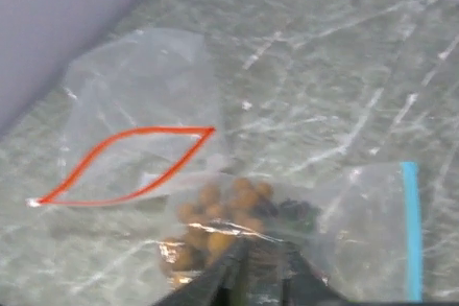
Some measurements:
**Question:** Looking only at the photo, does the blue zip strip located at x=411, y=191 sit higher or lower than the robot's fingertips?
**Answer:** higher

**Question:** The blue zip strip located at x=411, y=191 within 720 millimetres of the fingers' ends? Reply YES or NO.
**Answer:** YES

